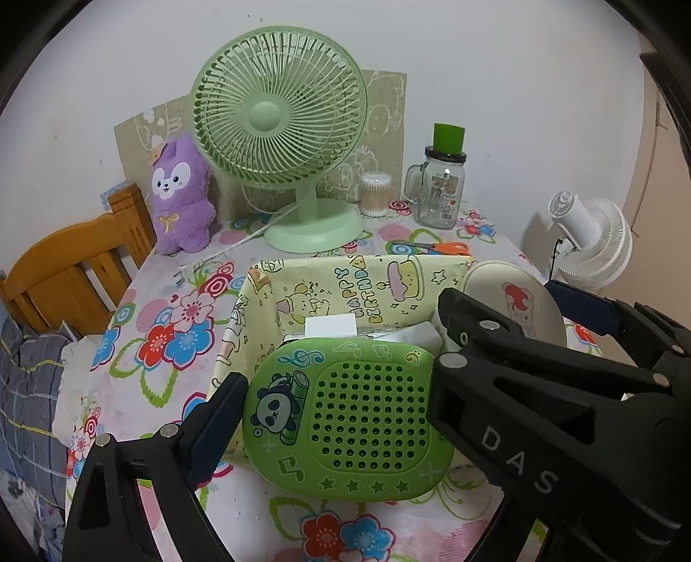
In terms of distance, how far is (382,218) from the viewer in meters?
0.470

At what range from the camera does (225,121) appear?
0.222m

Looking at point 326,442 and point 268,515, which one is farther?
point 268,515

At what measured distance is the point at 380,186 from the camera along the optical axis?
0.436 m

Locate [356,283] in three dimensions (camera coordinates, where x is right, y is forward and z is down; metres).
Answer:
(0.007, 0.225, -0.016)

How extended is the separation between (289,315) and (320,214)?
0.248 m

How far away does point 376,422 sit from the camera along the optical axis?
0.331 feet

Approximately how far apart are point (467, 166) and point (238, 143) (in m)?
0.502

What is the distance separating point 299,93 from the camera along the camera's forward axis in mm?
205

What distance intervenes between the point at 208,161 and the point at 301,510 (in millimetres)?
389

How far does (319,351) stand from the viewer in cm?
11.8

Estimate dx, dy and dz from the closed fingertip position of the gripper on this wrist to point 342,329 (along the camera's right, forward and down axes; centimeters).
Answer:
(-0.5, 9.6, -1.2)

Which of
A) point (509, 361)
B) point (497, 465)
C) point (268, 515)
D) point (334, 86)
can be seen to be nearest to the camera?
point (497, 465)

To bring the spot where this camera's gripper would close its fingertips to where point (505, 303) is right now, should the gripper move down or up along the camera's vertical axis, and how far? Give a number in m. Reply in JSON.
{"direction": "up", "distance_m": 0.034}

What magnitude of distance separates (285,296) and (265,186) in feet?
0.573

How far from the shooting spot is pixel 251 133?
233 mm

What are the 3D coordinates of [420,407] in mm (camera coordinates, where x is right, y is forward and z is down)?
(30, 102, 44)

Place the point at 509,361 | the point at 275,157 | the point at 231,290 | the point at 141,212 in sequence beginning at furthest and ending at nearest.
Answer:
the point at 141,212 → the point at 231,290 → the point at 275,157 → the point at 509,361

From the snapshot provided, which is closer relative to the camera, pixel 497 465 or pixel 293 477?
pixel 497 465

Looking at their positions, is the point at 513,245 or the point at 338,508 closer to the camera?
the point at 338,508

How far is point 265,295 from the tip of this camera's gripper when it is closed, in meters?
0.118

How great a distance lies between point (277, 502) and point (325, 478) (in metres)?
0.124

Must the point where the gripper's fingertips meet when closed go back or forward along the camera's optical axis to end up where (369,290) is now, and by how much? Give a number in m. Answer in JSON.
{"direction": "forward", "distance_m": 0.100}

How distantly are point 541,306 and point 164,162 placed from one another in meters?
0.547

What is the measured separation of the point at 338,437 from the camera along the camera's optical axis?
0.312ft

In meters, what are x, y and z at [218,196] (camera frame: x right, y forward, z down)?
(-0.264, 0.463, -0.213)

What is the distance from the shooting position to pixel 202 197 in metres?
0.387
